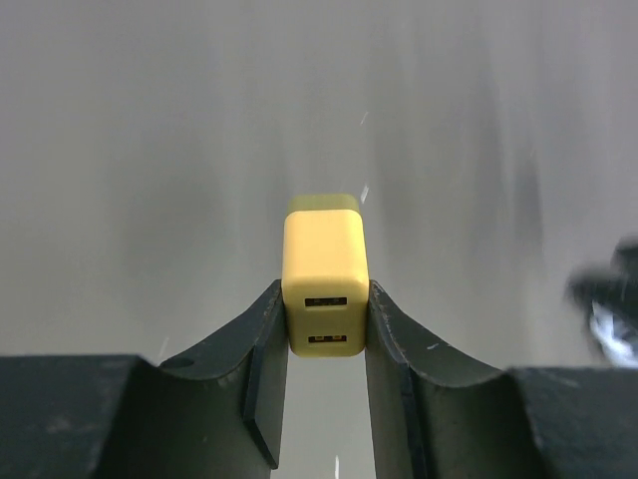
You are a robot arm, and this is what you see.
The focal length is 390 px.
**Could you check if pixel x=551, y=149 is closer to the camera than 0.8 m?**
Yep.

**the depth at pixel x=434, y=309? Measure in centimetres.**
29.3 cm.

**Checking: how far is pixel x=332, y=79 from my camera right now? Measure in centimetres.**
25.7 cm.

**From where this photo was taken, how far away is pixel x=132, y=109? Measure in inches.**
8.3 in.

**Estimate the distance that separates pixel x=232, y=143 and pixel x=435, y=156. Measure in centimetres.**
15.0 cm.

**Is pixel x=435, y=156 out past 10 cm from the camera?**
Yep.

